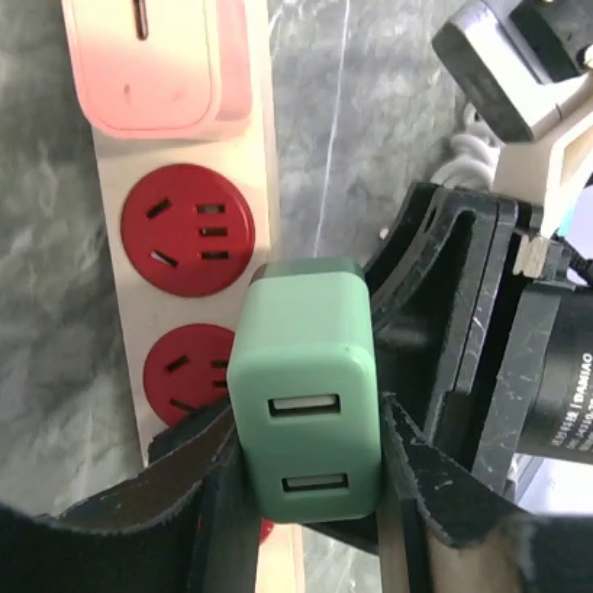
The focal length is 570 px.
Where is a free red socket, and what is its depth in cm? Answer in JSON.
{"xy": [186, 218], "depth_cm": 14.9}
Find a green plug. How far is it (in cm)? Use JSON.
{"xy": [302, 384], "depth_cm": 10.5}
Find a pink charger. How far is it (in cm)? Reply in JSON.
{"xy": [161, 51], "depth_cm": 11.3}
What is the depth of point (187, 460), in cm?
10.0
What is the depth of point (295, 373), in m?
0.104
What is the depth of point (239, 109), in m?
0.130
